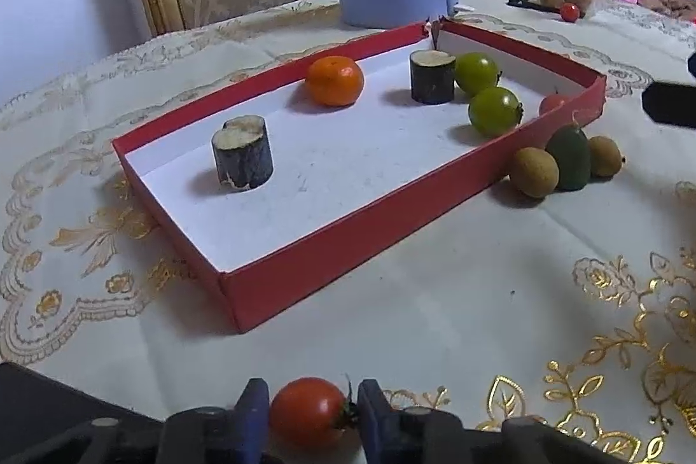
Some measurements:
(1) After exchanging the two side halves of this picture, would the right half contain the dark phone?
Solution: yes
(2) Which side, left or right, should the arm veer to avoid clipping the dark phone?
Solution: right
